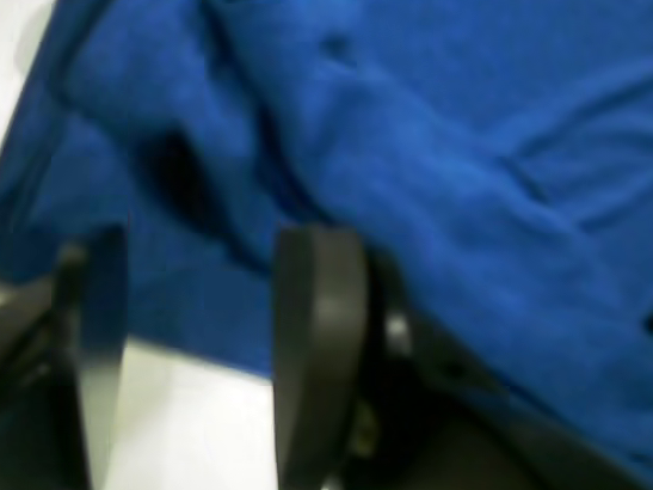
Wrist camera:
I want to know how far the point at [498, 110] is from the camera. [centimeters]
29.1
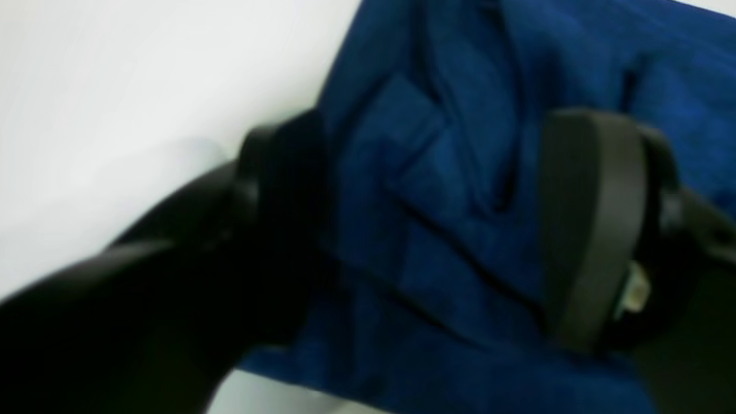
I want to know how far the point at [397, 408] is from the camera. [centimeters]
18.6
